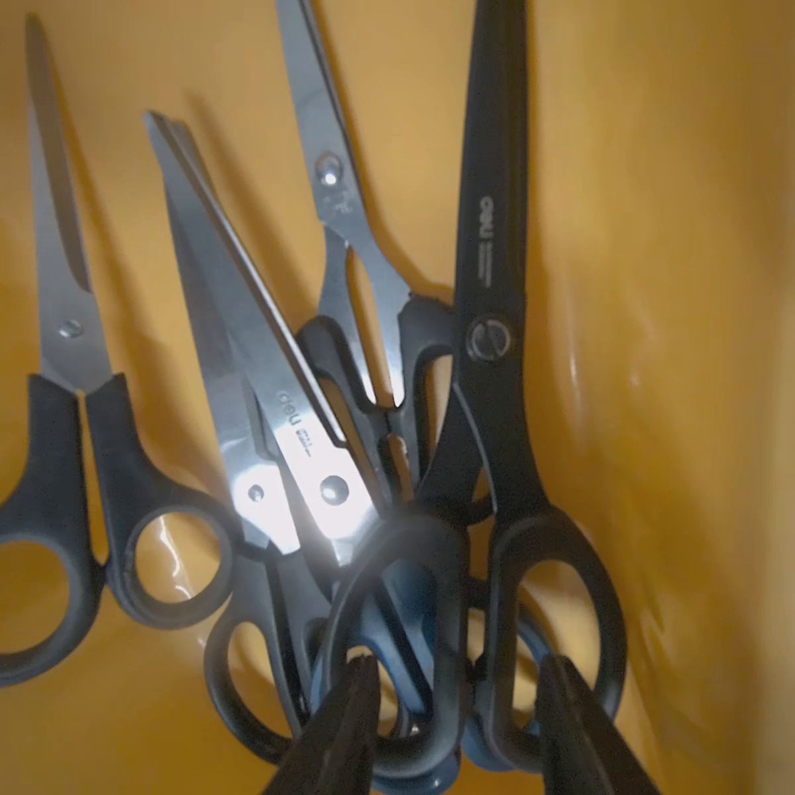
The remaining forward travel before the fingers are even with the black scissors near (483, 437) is 3.0 centimetres.
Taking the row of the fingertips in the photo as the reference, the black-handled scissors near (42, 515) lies above it.
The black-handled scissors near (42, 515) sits 10.9 centimetres from the gripper's fingertips.
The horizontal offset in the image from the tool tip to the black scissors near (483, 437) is 0.4 centimetres to the right.
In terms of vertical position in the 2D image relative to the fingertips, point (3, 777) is further down.
